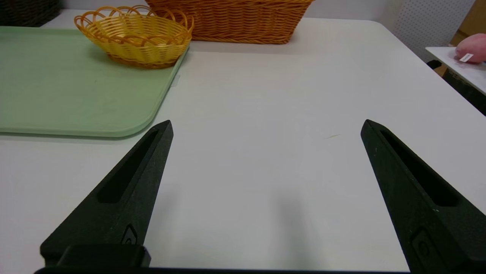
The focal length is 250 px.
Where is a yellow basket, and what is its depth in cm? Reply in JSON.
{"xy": [129, 31], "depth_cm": 40.8}
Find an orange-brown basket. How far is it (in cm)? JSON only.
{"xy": [238, 21], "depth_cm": 41.0}
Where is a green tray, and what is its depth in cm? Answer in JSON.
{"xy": [76, 94], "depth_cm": 31.1}
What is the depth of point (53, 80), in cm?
33.3
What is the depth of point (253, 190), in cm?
21.4
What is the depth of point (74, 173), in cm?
22.2
